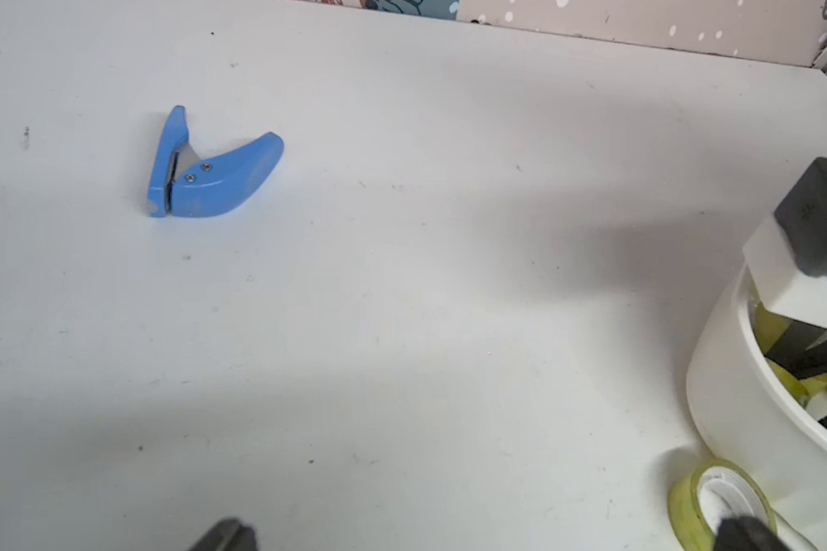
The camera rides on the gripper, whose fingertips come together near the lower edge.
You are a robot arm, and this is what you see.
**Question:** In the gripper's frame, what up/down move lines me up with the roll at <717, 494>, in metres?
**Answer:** The gripper's vertical error to the roll at <717, 494>, expressed in its own frame, is 0.136m down.

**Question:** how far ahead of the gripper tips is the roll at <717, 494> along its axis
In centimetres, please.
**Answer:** 11.7cm in the pointing direction.

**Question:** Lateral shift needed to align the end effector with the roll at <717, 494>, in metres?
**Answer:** Roughly 0.107m to the right for the roll at <717, 494>.

